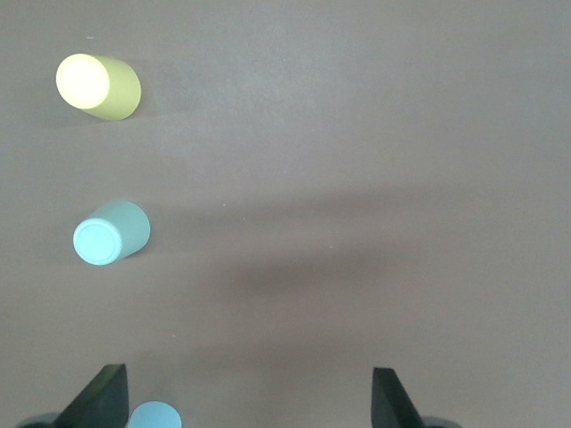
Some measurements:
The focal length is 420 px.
What's the distance from my viewpoint to the point at column 102, row 222?
A) 29.6 centimeters
B) 18.7 centimeters
C) 47.1 centimeters
D) 11.7 centimeters
-> C
At what distance from the camera does the point at column 234, row 348 appear?
A) 58.8 centimeters
B) 108.1 centimeters
C) 31.9 centimeters
-> A
Range to the point at column 524, row 206?
A) 109.5 centimeters
B) 56.2 centimeters
C) 28.8 centimeters
D) 213.3 centimeters
-> B
For the log: distance between the point at column 225, row 237 and the point at column 327, row 219?
A) 13.9 centimeters
B) 6.6 centimeters
-> A
If I'm looking through this camera, how far away is the point at column 225, row 237?
A) 6.1 centimeters
B) 26.7 centimeters
C) 56.1 centimeters
D) 12.7 centimeters
-> C
